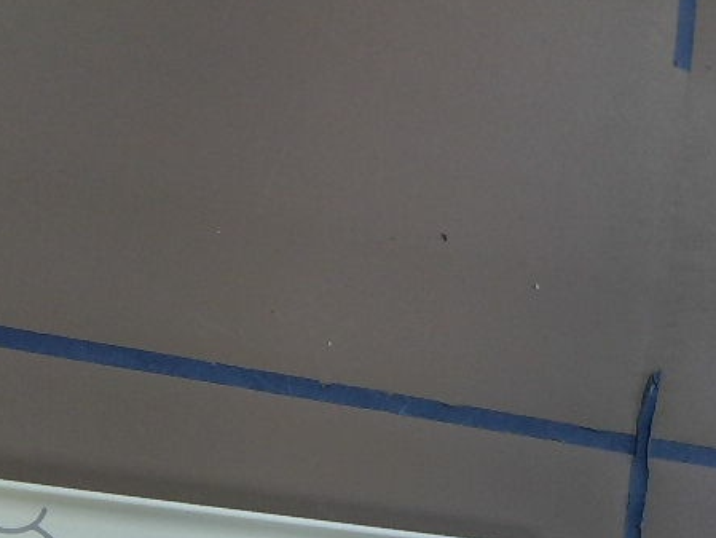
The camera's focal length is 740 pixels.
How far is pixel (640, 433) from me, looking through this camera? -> 0.381 m, roughly.
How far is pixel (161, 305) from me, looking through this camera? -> 0.353 m, roughly.
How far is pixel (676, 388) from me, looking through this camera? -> 0.389 m, roughly.
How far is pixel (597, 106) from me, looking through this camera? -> 0.411 m, roughly.
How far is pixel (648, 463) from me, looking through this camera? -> 0.379 m, roughly.
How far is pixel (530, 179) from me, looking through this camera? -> 0.397 m, roughly.
